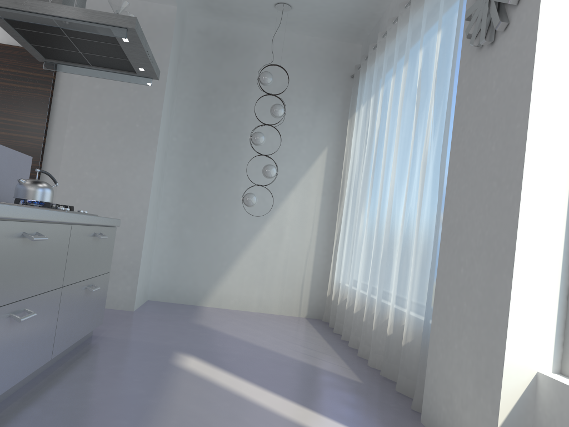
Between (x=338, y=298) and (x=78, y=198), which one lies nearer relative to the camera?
(x=78, y=198)

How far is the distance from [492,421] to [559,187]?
1025 mm

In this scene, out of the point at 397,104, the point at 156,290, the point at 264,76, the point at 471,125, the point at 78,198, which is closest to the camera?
the point at 471,125

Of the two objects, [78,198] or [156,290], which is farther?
[156,290]

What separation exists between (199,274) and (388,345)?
9.79 feet

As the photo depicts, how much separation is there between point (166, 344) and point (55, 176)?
2.31m

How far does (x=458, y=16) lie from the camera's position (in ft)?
10.1

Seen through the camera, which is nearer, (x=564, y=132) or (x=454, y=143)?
(x=564, y=132)

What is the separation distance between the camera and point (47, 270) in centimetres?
248

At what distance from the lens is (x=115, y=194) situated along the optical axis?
5.04 m

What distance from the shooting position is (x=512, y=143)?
2.19 metres

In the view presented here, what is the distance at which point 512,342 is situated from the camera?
2.04 m

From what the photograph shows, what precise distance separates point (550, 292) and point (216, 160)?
4514 mm

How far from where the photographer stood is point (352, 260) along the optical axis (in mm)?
4859

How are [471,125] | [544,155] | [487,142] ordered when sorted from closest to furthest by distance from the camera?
[544,155] → [487,142] → [471,125]

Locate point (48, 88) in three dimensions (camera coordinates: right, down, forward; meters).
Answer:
(-2.37, -1.26, 4.95)

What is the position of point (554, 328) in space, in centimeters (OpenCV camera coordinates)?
(113, 48, 206)

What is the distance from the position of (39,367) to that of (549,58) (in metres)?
2.85

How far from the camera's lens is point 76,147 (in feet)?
16.5

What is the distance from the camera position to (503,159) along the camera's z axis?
224cm

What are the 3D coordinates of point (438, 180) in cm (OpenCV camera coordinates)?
(100, -21, 319)

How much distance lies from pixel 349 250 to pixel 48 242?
328 centimetres

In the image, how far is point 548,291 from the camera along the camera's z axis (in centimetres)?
206
